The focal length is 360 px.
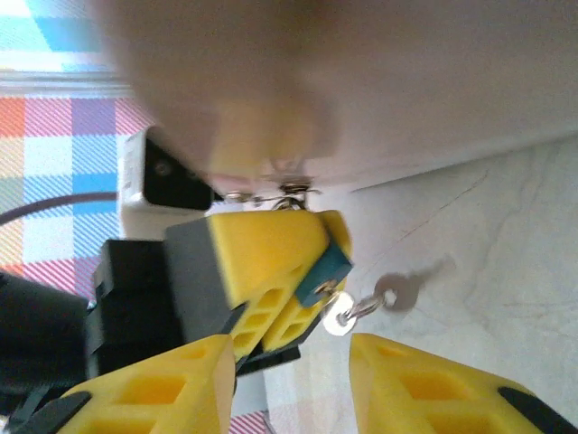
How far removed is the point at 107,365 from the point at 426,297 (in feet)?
0.49

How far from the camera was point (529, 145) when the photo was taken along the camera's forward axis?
0.12 meters

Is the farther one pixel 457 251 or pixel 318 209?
pixel 318 209

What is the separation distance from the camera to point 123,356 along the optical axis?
5.49 inches

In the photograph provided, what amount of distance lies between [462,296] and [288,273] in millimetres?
90

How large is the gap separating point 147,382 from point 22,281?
0.533 feet

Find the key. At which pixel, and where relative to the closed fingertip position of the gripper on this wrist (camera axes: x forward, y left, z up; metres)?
(397, 291), offset (0.114, -0.065, -0.008)

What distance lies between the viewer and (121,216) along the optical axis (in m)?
0.18

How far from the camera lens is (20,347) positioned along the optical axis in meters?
0.17

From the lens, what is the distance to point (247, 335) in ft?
0.43

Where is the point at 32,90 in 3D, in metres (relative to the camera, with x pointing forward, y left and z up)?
(0.739, 0.530, 0.268)

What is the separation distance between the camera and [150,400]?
74 millimetres

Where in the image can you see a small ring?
(339, 318)

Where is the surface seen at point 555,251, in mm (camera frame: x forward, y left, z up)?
(115, -89, -11)

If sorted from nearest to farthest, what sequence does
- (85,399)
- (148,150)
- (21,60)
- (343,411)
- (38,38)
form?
(85,399)
(148,150)
(343,411)
(38,38)
(21,60)

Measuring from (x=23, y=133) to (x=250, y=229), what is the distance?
81.7cm

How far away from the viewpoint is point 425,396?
0.241ft

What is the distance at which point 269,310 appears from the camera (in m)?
0.12

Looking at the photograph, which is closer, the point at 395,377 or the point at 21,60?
the point at 395,377
